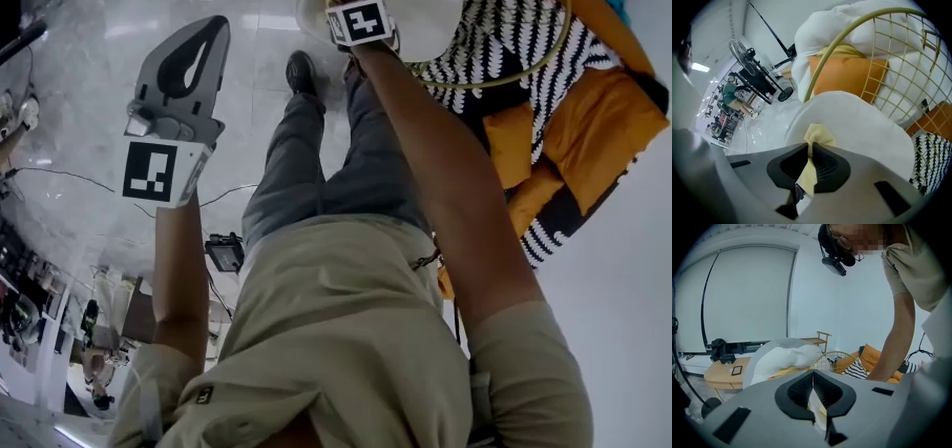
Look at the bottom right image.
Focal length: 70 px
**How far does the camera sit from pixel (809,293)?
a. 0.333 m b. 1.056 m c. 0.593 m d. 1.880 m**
b

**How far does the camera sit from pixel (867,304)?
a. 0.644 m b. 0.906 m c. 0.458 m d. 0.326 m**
b

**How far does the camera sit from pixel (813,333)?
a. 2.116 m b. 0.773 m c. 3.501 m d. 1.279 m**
d

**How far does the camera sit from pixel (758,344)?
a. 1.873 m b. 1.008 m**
b

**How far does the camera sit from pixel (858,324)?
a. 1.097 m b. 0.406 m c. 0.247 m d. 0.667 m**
a

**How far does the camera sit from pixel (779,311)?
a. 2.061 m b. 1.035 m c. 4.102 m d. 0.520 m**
b

